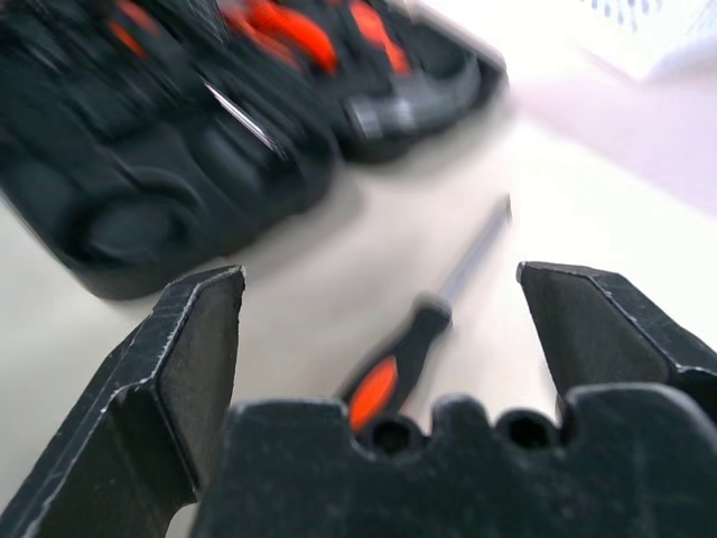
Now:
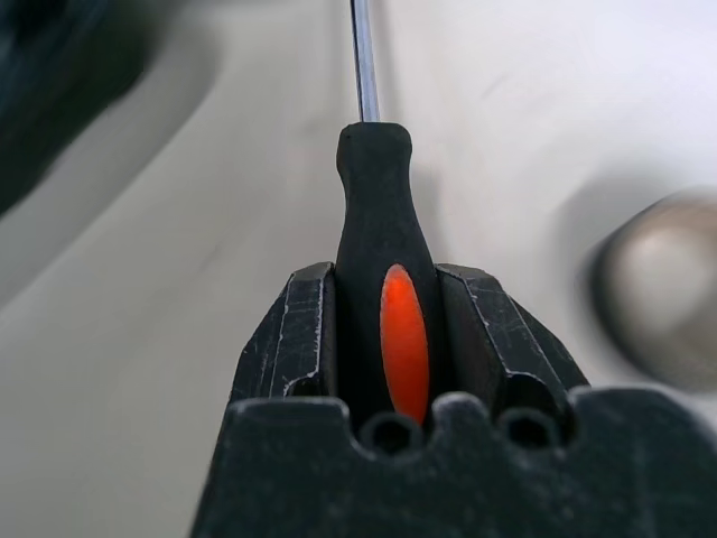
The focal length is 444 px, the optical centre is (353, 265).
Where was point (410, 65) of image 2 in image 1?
[466, 241]
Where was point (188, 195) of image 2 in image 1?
[325, 281]
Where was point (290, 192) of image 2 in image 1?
[385, 293]
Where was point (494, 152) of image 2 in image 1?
[509, 301]
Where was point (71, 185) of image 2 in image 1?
[261, 260]
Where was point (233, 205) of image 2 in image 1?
[350, 292]
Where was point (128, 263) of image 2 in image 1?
[284, 309]
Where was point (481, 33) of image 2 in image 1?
[513, 232]
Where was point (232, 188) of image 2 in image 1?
[351, 283]
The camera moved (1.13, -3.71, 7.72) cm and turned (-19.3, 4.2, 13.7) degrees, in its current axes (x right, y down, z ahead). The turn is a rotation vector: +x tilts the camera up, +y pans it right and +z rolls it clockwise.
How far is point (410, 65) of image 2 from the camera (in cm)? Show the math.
Match in image 1: (466, 241)
Lens distortion: small
Without the rotation = (466, 241) rotated by (19.3, -4.2, -13.7) degrees = (412, 60)
Parallax in y = 60 − 65 = -5 px, too small to triangulate
Estimated depth ≈ 14.2 cm
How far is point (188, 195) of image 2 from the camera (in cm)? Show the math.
Match in image 1: (325, 281)
Lens distortion: small
Without the rotation = (325, 281) rotated by (19.3, -4.2, -13.7) degrees = (276, 139)
Parallax in x = 276 − 188 = 88 px
Pixels from centre = 276 − 353 = -77 px
Depth = (focal length × move right − pixels from centre × move ahead) ÷ parallax = (444 × 1.13 − (-77) × 7.72) ÷ 88 = (501.72 − (-594.44)) ÷ 88 = 1096.16 ÷ 88 = 12.5 cm
